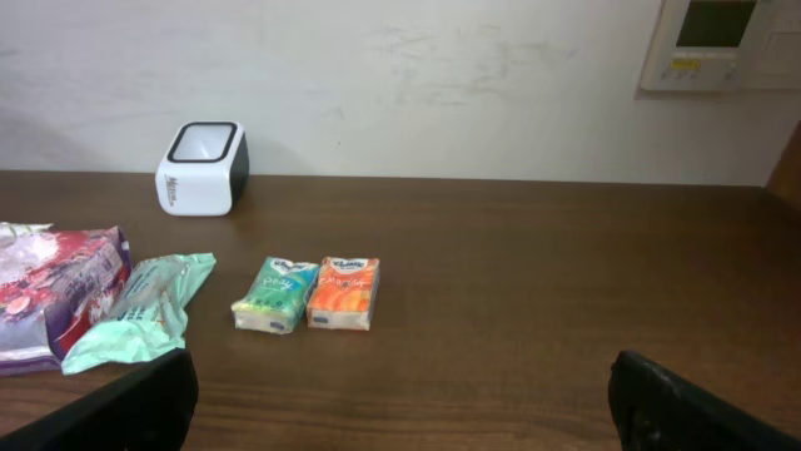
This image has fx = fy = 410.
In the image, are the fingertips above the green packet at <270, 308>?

no

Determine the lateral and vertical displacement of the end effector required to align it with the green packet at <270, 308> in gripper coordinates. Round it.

4 in left / 5 in down

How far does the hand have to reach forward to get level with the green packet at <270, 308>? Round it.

around 8 in

